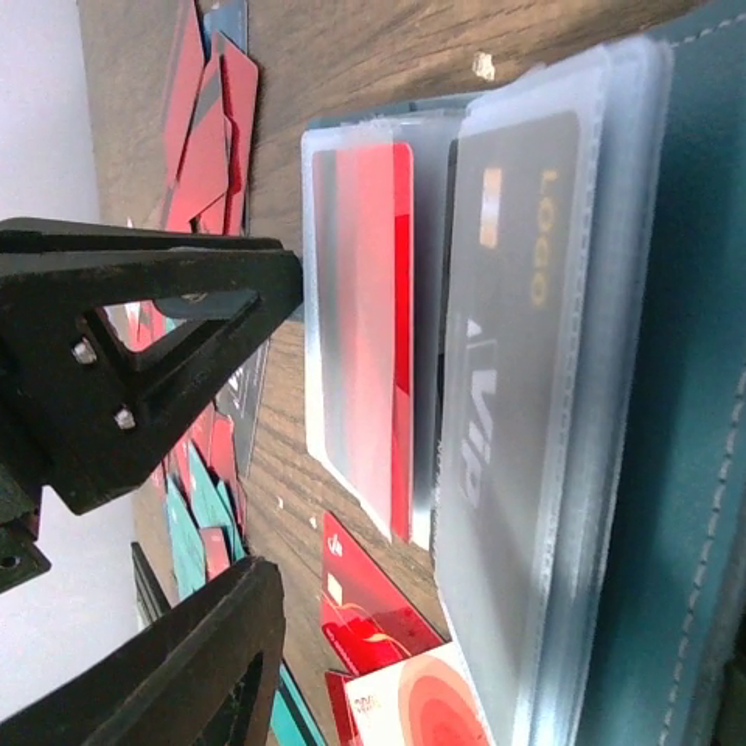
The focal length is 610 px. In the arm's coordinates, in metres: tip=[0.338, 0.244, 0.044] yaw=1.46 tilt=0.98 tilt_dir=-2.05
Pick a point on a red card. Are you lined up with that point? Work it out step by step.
Red card: pixel (373, 628)
Spot straight below the gripper: (471, 586)
Gap right in the image: about -0.086 m
Gap up in the image: about -0.059 m
Image right, in the arm's axes = (cos(yaw), sin(yaw)) = (cos(1.46), sin(1.46)) = (0.111, 0.994)
Image up, in the arm's axes = (-sin(yaw), cos(yaw)) = (-0.994, 0.111)
Move = gap right * image right + gap up * image up = -0.086 * (0.111, 0.994) + (-0.059) * (-0.994, 0.111) = (0.049, -0.092) m
Target = tip + move = (0.338, 0.244) + (0.049, -0.092) = (0.387, 0.152) m
Length of the move = sqrt(0.049^2 + (-0.092)^2) = 0.104 m
Lined up (within 0.02 m)? 0.104 >= 0.02, so no
